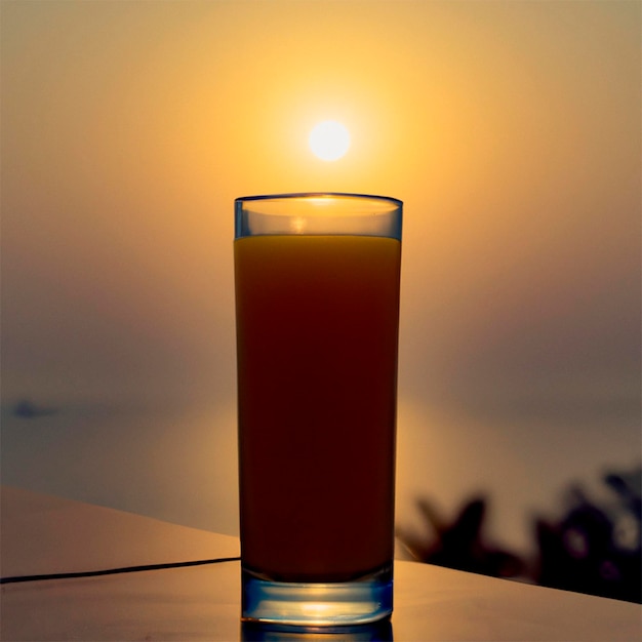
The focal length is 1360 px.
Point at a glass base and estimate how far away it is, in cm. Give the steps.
Pixel: (318, 601)
Edge pixels: (242, 603), (392, 600)
Span in the image = √((392 − 242)² + (603 − 600)²) = 150 px
Actual span ≈ 5.4 cm
Depth = focal length × actual span / span in the image = 1360 × 5.4 / 150 = 49.0 cm
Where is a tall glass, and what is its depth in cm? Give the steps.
Pixel: (317, 405)
Edge pixels: (317, 196), (317, 627)
Span in the image = 627 − 196 = 431 px
Actual span ≈ 15.6 cm
Depth = focal length × actual span / span in the image = 1360 × 15.6 / 431 = 49.2 cm
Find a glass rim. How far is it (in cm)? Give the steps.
Pixel: (318, 194)
Edge pixels: (236, 198), (402, 202)
Span in the image = √((402 − 236)² + (202 − 198)²) = 166 px
Actual span ≈ 6.1 cm
Depth = focal length × actual span / span in the image = 1360 × 6.1 / 166 = 50.0 cm
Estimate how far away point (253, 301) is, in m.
0.50
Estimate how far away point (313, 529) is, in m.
0.49
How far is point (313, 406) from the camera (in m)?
0.49
